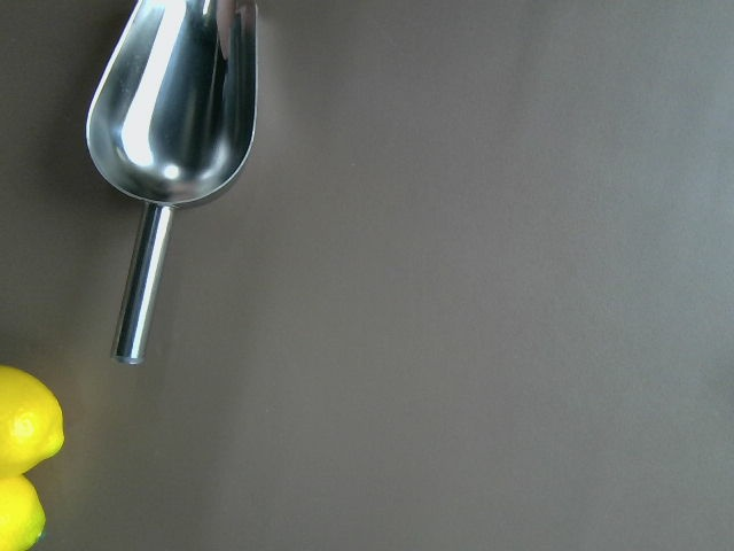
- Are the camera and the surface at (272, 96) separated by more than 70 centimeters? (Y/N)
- N.
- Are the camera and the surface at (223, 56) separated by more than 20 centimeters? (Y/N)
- Y.
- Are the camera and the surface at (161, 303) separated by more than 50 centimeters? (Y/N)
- N.
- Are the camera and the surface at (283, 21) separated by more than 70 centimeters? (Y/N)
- N.
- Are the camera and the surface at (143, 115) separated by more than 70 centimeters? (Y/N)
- N.
